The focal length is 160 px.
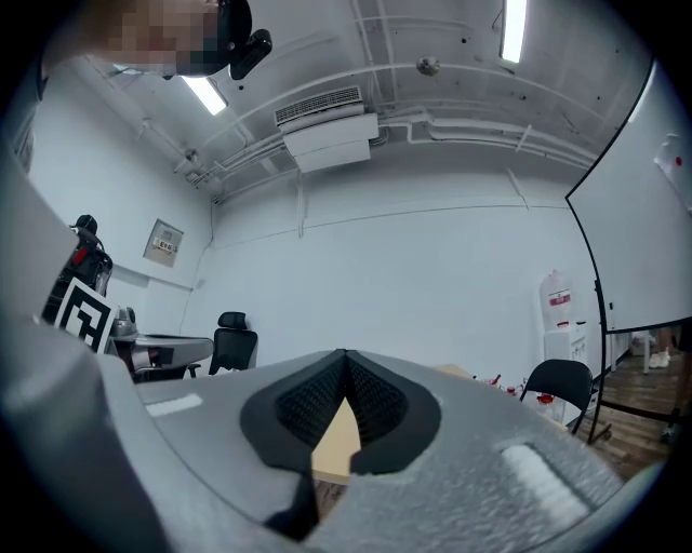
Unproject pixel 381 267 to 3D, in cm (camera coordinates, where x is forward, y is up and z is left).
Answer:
(132.7, 3.4, -27.5)

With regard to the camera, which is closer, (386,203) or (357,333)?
(357,333)

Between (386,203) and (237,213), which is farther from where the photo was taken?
(237,213)

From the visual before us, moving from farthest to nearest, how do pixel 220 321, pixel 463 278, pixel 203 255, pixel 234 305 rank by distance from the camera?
pixel 203 255 > pixel 234 305 > pixel 220 321 > pixel 463 278

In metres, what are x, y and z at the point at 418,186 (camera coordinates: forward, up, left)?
(1.470, 0.863, -0.720)

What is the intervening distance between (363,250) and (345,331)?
69.7cm

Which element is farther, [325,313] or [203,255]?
[203,255]

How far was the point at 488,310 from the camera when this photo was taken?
101.5cm

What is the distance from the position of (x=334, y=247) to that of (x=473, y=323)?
1.309 meters

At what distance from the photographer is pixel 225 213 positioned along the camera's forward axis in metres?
2.169

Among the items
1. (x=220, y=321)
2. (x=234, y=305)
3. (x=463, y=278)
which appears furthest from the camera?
(x=234, y=305)

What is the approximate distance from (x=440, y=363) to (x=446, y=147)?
2.337m

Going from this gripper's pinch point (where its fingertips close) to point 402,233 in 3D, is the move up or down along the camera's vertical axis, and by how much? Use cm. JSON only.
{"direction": "up", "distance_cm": 38.1}

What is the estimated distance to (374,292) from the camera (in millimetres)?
1280

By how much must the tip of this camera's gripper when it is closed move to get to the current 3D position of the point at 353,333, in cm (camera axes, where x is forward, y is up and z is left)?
(112.1, -43.0, -4.8)

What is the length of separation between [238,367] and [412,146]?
3.076 meters

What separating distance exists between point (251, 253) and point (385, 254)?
4.893 feet

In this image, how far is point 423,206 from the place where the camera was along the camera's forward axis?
4.569ft

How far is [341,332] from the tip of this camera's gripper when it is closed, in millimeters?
1224

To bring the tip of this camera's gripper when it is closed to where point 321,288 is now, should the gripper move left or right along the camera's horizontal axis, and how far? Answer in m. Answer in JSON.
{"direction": "left", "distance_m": 0.219}

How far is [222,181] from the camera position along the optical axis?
6.062ft

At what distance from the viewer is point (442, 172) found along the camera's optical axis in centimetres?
145.7

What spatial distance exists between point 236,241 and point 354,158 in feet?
5.773

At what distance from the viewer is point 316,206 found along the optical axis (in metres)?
1.700

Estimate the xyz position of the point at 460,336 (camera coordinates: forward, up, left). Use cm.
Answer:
(102.4, -48.2, -83.0)

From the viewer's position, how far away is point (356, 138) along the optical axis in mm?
1311

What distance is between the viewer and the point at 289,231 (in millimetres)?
1682
